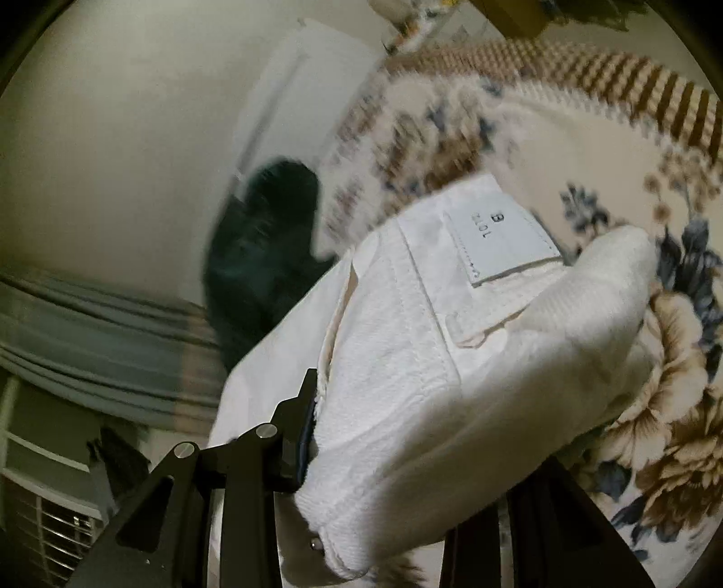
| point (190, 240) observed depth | 1.43 m. |
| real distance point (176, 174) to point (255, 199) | 0.61 m. |
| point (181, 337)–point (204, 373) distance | 0.32 m. |
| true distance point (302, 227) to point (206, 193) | 0.81 m. |
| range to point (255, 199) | 1.04 m. |
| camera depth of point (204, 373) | 1.52 m. |
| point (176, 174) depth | 1.14 m. |
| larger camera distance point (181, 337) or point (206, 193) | Point (181, 337). |
